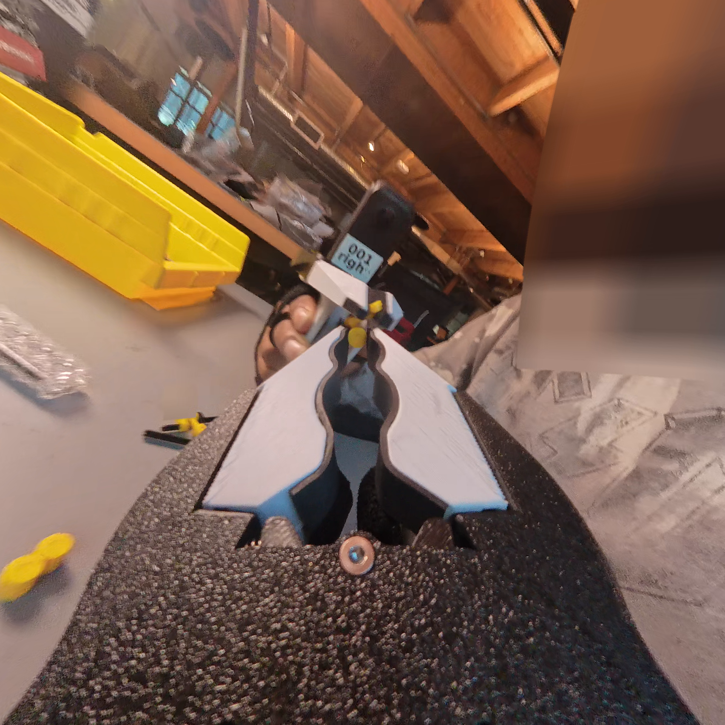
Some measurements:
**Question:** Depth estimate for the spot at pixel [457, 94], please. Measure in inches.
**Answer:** 132.8

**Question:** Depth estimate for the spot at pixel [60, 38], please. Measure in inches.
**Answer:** 16.2

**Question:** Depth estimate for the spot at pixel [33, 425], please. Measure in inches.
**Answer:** 6.2

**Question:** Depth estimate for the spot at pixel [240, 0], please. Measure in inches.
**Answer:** 161.5

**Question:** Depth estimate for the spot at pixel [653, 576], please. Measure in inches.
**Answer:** 6.9

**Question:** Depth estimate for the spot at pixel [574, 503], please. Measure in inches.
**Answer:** 8.9

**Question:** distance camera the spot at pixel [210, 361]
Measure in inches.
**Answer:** 12.6

